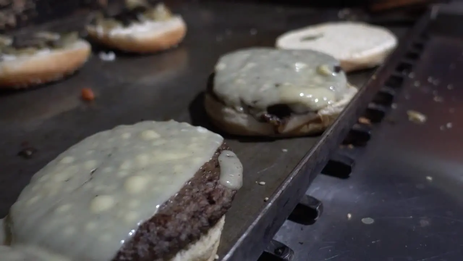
Question: Who's farther from the camera here, the grilled burger patty near (130, 197) or the toasted bun half near (268, 129)?
(A) the grilled burger patty
(B) the toasted bun half
Answer: (B)

Question: How long is it, the grilled burger patty near (130, 197)?
(A) 6 centimeters
(B) 12 centimeters
(C) 23 centimeters
Answer: (B)

Question: How far is the toasted bun half near (268, 129) from the grilled burger patty near (130, 197)?
(A) 27 centimeters
(B) 56 centimeters
(C) 13 centimeters
Answer: (C)

